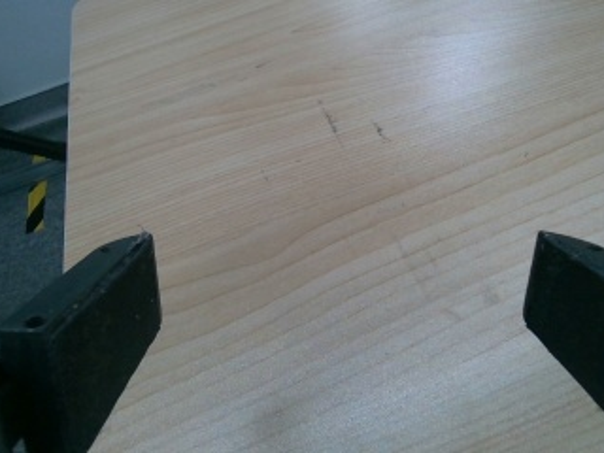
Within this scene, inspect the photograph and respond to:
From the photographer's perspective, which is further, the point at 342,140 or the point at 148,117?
the point at 148,117

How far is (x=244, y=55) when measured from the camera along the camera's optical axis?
27.6 centimetres

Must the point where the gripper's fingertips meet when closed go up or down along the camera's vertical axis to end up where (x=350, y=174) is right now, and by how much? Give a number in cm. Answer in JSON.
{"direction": "up", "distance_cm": 3.3}

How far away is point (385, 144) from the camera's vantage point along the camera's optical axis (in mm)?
210

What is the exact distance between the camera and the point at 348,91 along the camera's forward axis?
238 mm

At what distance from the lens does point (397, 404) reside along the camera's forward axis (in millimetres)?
141

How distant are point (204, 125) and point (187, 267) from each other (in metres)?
0.10

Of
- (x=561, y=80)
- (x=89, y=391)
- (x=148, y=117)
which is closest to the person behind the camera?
(x=89, y=391)

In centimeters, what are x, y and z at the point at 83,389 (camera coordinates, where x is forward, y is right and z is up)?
(6.8, -3.7, -2.8)

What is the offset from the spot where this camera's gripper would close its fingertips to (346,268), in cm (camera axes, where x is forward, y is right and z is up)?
(6.0, 1.1, -1.0)

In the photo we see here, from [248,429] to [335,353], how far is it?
0.134 feet

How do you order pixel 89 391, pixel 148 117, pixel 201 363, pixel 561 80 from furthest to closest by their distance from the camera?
pixel 148 117, pixel 561 80, pixel 201 363, pixel 89 391

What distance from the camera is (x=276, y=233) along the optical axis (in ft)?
0.62

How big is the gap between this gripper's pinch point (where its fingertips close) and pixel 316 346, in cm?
5.8

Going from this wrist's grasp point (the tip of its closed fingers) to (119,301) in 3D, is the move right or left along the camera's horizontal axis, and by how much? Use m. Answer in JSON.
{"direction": "left", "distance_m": 0.044}

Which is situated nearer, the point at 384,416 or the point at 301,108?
the point at 384,416

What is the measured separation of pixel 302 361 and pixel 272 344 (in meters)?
0.01

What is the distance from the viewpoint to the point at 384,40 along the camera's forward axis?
26.1cm

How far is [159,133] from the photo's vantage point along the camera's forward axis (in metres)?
0.24

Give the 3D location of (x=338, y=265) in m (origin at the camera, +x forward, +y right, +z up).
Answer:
(0.175, 0.016, -0.016)

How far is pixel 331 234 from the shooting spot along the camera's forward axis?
18.5 centimetres

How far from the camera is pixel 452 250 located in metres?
0.17

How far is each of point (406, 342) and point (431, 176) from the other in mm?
82

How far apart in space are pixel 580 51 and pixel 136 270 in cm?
25.7

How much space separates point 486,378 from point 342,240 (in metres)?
0.08

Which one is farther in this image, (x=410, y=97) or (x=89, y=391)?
(x=410, y=97)

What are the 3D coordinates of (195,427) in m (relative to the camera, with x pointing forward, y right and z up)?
(0.148, -0.039, -0.073)
